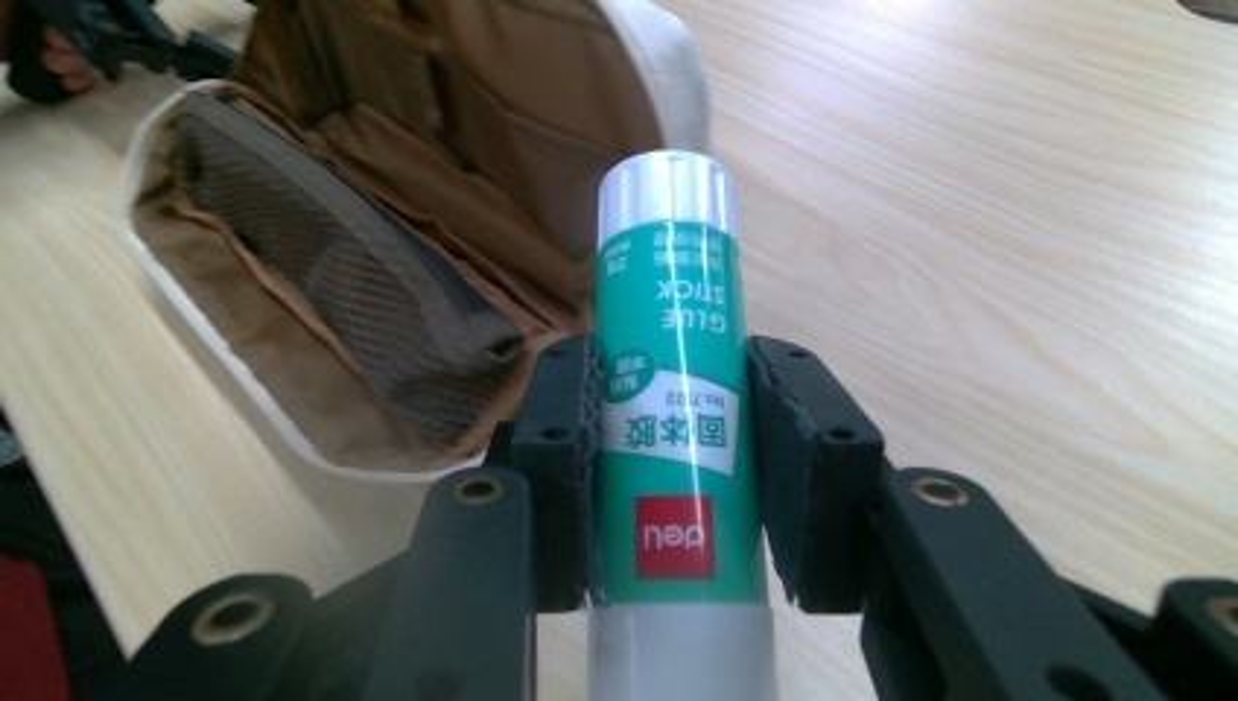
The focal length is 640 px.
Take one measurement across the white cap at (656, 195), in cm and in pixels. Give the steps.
True size ≈ 2.6 cm
Endpoints: (600, 199), (731, 190)
Apparent size = √((731 − 600)² + (199 − 190)²) = 131 px
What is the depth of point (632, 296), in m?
0.103
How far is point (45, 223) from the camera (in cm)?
28.8
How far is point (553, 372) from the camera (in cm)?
9.0
